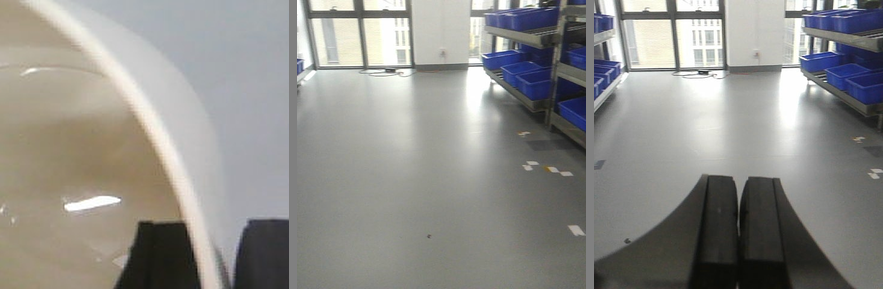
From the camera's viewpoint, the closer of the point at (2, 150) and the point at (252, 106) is the point at (2, 150).
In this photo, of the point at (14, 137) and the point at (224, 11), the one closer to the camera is the point at (14, 137).
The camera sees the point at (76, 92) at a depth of 18 cm.
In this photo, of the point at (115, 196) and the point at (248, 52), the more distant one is the point at (248, 52).
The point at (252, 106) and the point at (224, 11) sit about 29 cm from each other.
